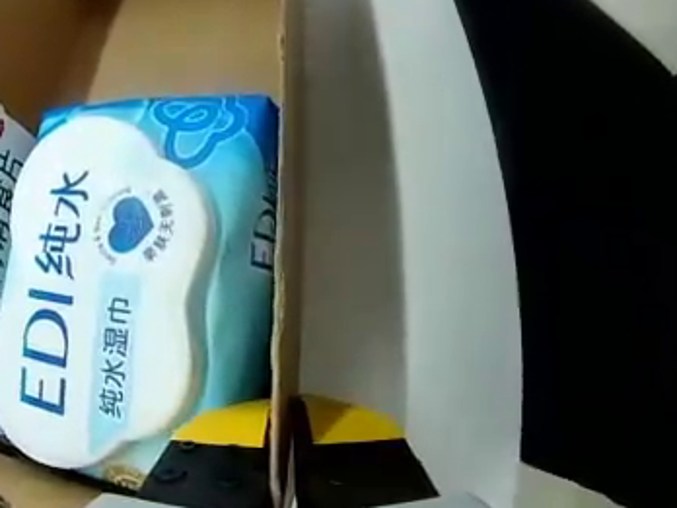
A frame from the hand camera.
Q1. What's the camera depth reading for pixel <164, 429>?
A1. It's about 9.5 cm away.

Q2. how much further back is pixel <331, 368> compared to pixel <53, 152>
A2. My estimate is 4.9 cm.

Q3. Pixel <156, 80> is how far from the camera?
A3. The depth is 18.7 cm.

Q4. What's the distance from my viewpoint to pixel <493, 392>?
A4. Roughly 15.5 cm from the viewpoint.

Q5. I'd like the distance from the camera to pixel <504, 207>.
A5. It's 17.4 cm away.

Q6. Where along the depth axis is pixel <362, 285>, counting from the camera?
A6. It's about 16.6 cm away.

